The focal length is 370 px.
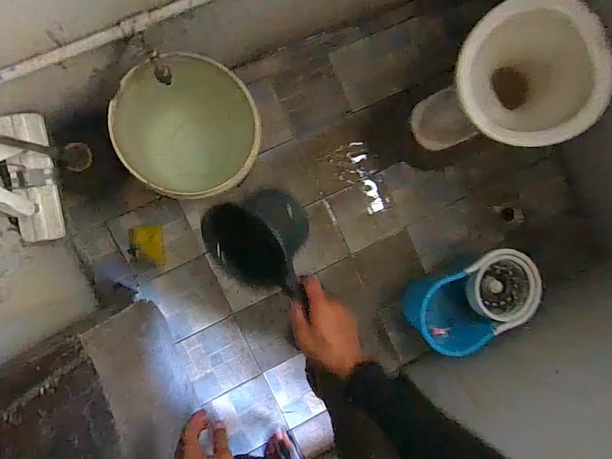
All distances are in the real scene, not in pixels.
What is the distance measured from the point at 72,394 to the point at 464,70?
963 millimetres

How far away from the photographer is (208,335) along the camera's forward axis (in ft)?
3.71

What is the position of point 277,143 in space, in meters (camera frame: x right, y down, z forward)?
(-0.088, -0.271, 1.161)

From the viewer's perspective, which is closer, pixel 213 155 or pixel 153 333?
pixel 153 333

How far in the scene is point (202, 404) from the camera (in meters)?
1.10

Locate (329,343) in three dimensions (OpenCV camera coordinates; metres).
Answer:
(0.031, 0.150, 0.488)

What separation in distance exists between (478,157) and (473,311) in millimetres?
504

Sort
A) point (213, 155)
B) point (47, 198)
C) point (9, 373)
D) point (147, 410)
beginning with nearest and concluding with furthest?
point (9, 373)
point (147, 410)
point (47, 198)
point (213, 155)

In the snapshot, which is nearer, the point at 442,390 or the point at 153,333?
the point at 153,333

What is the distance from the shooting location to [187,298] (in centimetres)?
110.3

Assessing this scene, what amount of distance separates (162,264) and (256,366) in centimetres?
42.1

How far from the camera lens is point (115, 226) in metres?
1.07

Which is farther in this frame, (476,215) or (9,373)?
(476,215)

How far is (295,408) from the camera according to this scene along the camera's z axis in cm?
117.2

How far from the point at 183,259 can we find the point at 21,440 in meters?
0.67

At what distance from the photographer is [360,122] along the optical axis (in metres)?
1.21

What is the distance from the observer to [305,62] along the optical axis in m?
1.13

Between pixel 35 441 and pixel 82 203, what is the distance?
2.442 ft

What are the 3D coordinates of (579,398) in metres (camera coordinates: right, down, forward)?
(0.613, 0.379, 0.813)

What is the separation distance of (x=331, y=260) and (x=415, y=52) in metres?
0.75

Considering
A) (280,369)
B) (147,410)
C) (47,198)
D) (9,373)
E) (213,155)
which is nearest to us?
(9,373)

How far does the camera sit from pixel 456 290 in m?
1.08

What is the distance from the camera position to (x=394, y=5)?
1.14 m
